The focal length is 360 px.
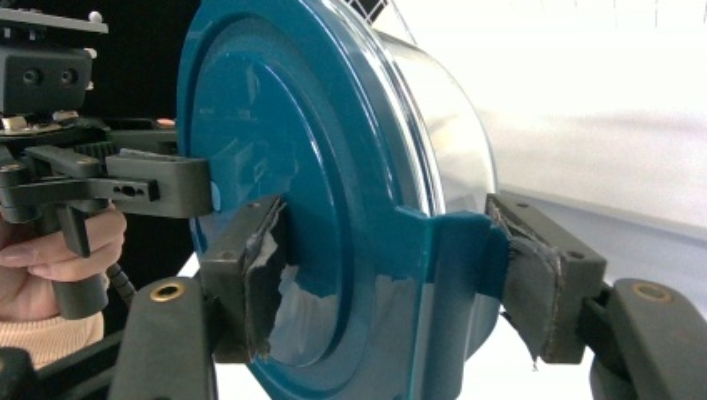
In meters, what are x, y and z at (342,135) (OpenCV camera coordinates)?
(-0.002, -0.013, 0.074)

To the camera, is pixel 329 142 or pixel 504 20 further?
pixel 504 20

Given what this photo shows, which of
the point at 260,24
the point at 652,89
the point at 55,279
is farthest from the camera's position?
the point at 652,89

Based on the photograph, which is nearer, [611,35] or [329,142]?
[329,142]

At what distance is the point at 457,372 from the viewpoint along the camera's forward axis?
0.071m

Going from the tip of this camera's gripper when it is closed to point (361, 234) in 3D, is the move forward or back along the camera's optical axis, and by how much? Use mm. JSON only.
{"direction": "back", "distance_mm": 38}

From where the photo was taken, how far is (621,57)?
0.269m

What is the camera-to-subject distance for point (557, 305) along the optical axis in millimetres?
65

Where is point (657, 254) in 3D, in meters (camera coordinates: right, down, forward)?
(0.178, 0.032, 0.210)

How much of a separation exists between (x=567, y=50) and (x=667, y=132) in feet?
0.368

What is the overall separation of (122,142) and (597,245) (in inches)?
11.43

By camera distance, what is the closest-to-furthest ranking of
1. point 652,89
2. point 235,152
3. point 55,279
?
point 235,152
point 55,279
point 652,89

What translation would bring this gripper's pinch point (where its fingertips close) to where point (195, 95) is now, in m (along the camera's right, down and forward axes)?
(-0.073, -0.049, 0.035)

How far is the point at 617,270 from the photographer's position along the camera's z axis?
0.714 feet

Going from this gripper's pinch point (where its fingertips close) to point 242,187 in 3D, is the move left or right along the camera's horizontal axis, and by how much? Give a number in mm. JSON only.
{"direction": "left", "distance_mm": 45}

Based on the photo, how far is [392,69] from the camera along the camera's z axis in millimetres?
76

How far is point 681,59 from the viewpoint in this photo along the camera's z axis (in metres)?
0.244

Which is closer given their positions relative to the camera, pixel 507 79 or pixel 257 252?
pixel 257 252

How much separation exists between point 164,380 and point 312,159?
0.051 m

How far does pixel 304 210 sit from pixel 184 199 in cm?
8.2

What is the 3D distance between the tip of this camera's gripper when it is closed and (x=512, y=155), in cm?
20.8

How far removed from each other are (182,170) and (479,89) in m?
0.282

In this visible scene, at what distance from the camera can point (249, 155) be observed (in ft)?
0.359

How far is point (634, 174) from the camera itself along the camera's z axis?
0.225 m

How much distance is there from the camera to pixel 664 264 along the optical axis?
20.6 cm

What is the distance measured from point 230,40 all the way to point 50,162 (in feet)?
0.340

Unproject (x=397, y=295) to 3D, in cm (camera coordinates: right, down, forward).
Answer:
(0.8, 1.8, 6.8)
